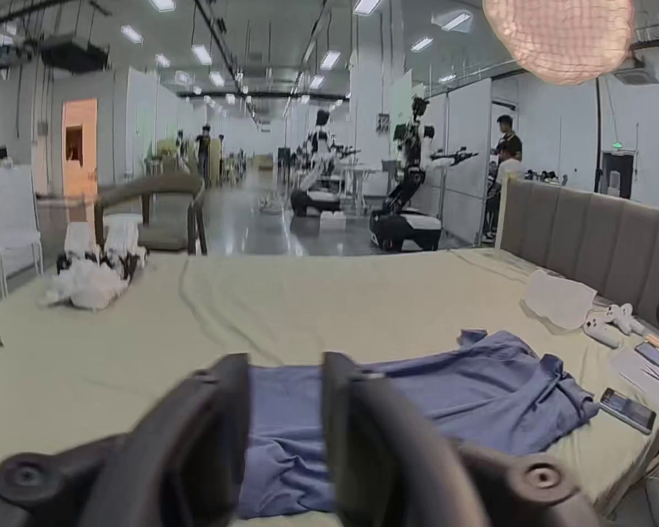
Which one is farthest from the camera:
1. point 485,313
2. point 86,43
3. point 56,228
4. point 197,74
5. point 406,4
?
point 197,74

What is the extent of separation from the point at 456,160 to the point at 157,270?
2.766 meters

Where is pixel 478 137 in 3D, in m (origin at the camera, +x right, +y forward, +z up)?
(1.600, 2.875, 1.251)

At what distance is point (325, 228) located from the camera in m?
3.885

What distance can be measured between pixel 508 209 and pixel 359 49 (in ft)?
19.435

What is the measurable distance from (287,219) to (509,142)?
10.656 feet

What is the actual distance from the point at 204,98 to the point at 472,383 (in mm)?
8292

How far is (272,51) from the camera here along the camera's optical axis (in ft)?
23.181

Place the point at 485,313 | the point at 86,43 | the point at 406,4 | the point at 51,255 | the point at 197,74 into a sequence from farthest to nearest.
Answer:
the point at 197,74
the point at 406,4
the point at 86,43
the point at 51,255
the point at 485,313

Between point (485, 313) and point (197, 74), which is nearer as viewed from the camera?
point (485, 313)

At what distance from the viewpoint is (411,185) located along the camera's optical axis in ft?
9.825

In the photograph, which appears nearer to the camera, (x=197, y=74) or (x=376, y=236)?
(x=376, y=236)

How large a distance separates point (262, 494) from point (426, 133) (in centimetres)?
293.7

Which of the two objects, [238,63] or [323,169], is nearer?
[323,169]

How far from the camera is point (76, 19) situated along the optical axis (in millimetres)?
3759

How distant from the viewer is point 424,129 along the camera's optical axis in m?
2.667

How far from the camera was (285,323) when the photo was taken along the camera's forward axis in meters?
0.744

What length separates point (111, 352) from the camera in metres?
0.534

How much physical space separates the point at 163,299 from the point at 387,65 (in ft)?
21.928

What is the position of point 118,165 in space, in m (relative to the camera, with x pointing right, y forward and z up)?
(-4.811, 5.766, 2.164)

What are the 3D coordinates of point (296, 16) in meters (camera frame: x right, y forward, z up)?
(-0.646, 6.237, 6.283)

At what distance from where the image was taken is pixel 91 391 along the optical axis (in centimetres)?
41.6

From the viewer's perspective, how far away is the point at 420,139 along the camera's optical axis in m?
2.738
